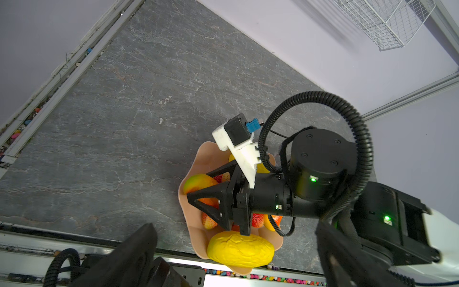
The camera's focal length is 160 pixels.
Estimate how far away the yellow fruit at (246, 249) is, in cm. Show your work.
Real size ~ 12.0 cm
Edges: (208, 245), (274, 253)
Size in the image = sqrt((274 - 208)**2 + (253 - 245)**2) = 66 px
Distance = focal length * real size / size in the image = 160 * 12.0 / 66 = 29.1 cm
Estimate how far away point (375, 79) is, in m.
0.752
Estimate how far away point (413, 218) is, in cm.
18.1
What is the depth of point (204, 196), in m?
0.237
